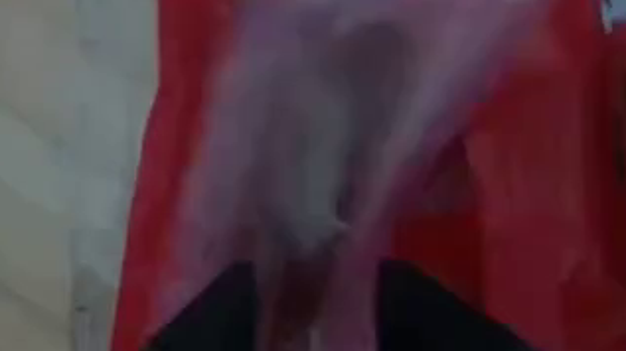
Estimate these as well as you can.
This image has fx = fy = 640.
The depth of the point at (322, 36) is 135 millimeters.
The camera is separated from the point at (451, 211) by 131 millimeters.
From the viewpoint of this photo, the point at (210, 158) is 136 millimeters away.
